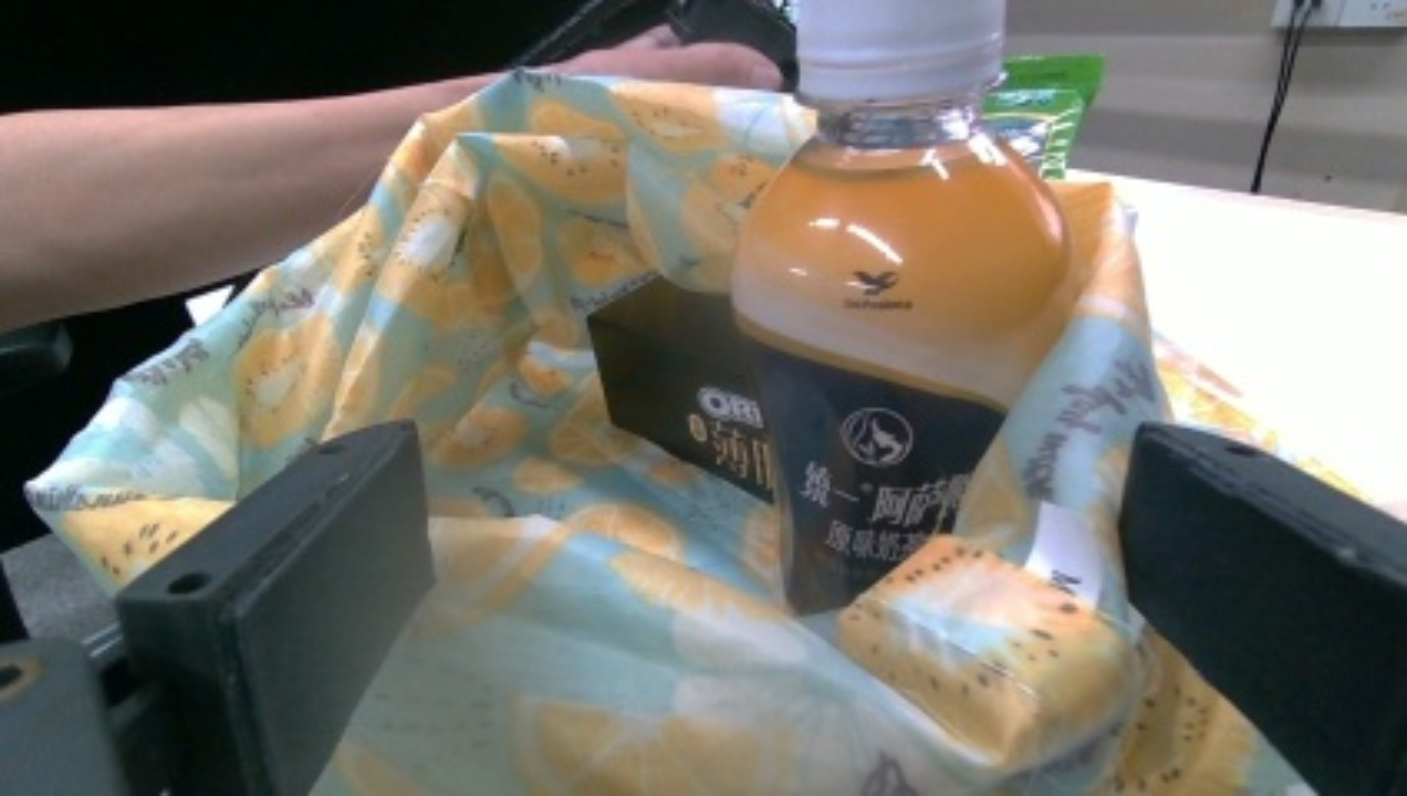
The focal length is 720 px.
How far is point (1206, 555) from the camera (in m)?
0.075
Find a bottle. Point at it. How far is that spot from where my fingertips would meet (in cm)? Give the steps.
Where the fingertips would meet: pixel (759, 439), depth ~ 11.2 cm
Bottle: pixel (907, 286), depth ~ 10.7 cm
Ahead = object depth - fingertip depth = 10.7 - 11.2 = -0.5 cm
Right of the fingertips ~ 2.2 cm
Down from the fingertips ~ -2.3 cm
Total distance = sqrt(ahead**2 + right**2 + down**2) = sqrt((-0.5)**2 + 2.2**2 + (-2.3)**2) = 3.2 cm
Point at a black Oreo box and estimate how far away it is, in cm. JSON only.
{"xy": [665, 339], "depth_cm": 24.8}
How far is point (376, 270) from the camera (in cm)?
21.9
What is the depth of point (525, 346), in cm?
28.6
